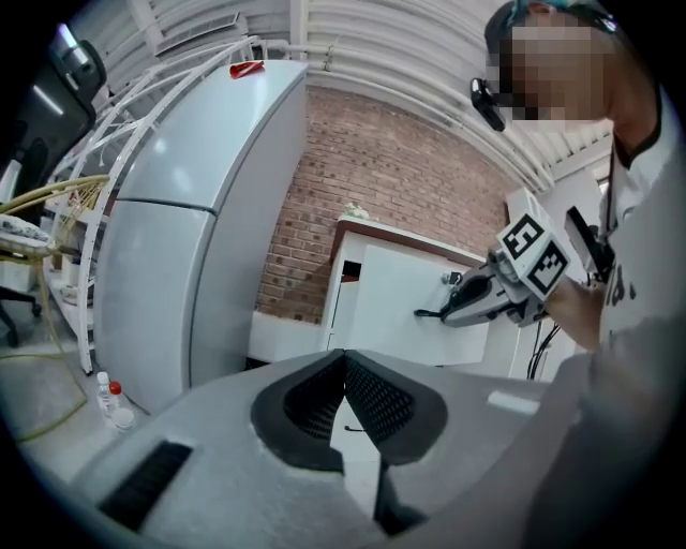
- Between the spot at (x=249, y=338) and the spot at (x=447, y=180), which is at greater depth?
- the spot at (x=447, y=180)
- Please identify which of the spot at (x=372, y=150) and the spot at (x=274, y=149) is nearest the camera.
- the spot at (x=274, y=149)
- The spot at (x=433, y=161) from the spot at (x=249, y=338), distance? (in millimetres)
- 1971 millimetres
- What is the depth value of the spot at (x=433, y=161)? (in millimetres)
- 1193 millimetres
